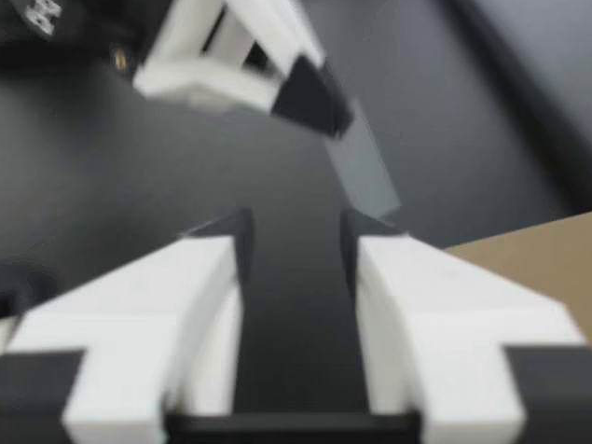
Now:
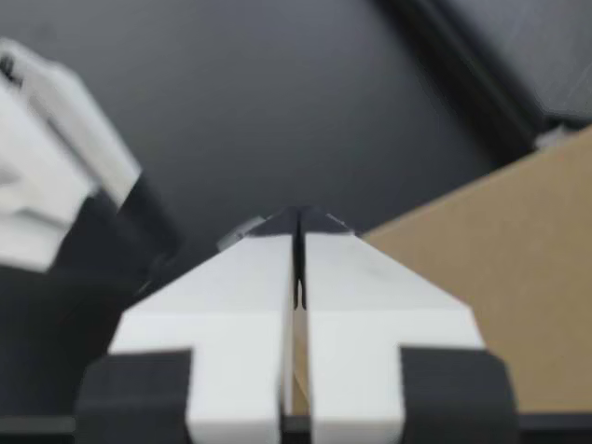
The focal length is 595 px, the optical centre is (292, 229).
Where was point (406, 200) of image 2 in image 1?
hidden
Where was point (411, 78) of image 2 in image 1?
[532, 157]
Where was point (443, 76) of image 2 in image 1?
[557, 159]
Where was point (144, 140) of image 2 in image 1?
[331, 172]
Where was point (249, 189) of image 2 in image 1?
[405, 216]
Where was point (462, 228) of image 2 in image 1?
[577, 232]
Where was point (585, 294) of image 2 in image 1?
out of view
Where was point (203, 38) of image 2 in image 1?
[378, 109]
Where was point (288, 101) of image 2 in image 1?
[437, 160]
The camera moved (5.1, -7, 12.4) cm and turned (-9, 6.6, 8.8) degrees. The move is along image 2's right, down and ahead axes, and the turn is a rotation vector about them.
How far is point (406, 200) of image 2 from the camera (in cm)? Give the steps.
Match in image 1: hidden, so can't triangulate
Estimated depth: about 34.6 cm
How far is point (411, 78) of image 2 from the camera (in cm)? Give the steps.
Match in image 1: (532, 157)
Lens distortion: small
Without the rotation = (532, 157) rotated by (9, -6.6, -8.8) degrees = (442, 33)
Parallax in y = 33 - 78 = -45 px
Pixels from centre = 33 - 229 = -196 px
Depth = (focal length * move down - pixels from centre * move ahead) / parallax = (595 * (-7) - (-196) * 12.4) / (-45) = (-4165 - (-2430.4)) / (-45) = -1734.6 / (-45) = 38.5 cm
